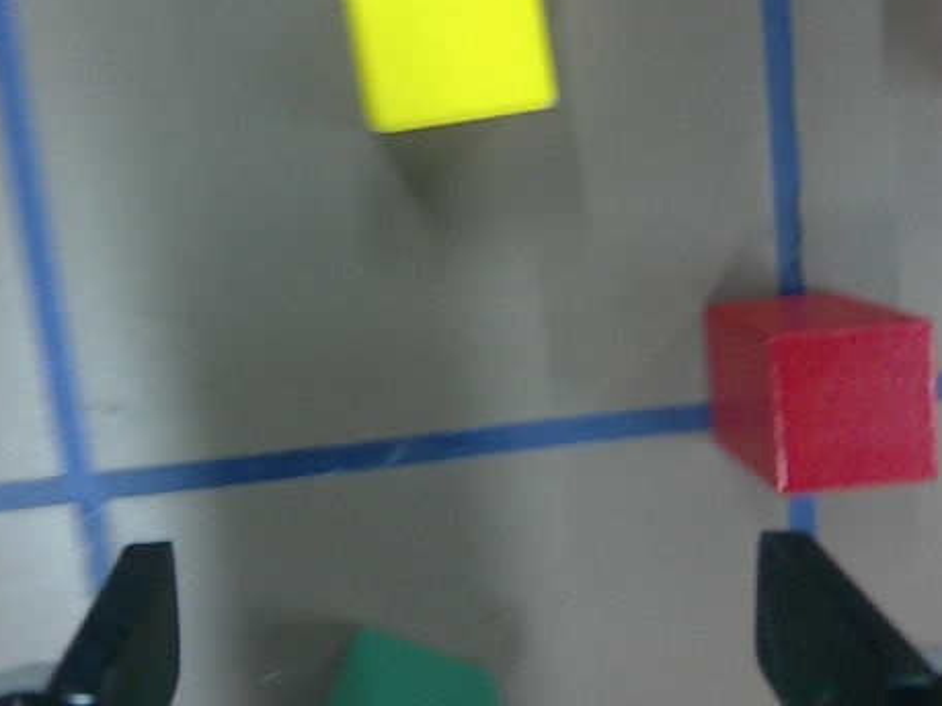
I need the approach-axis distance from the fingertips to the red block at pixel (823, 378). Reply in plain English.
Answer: The red block at pixel (823, 378) lies ahead of the gripper tips, along the gripper axis, by 11.3 centimetres.
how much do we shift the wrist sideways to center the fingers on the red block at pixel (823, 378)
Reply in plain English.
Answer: Measured sideways from the fingers, the position of the red block at pixel (823, 378) is 11.2 centimetres to the right.
